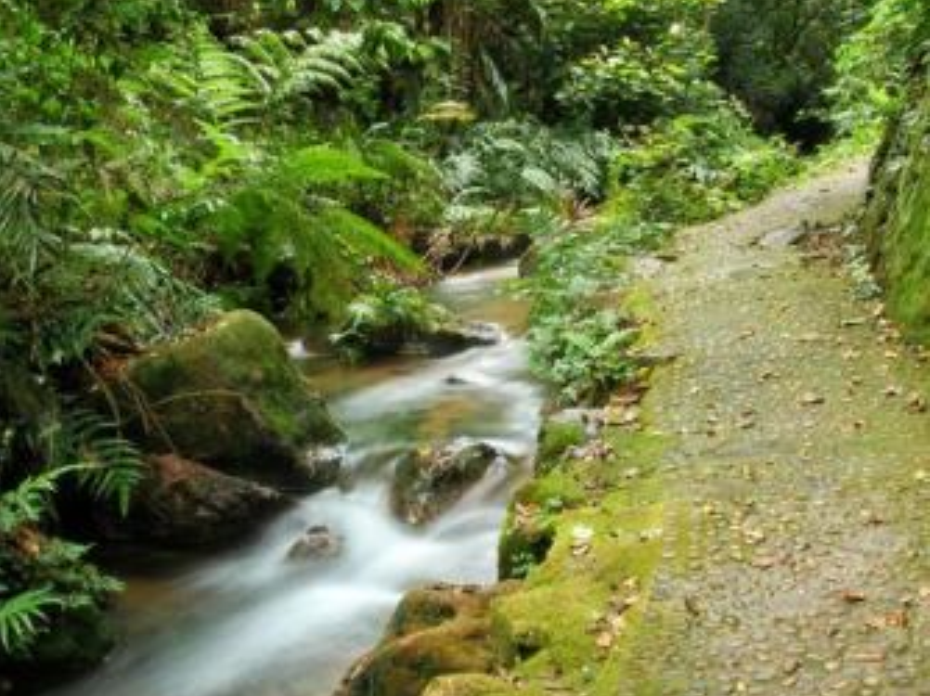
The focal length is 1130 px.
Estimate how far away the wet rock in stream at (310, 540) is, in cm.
613.3
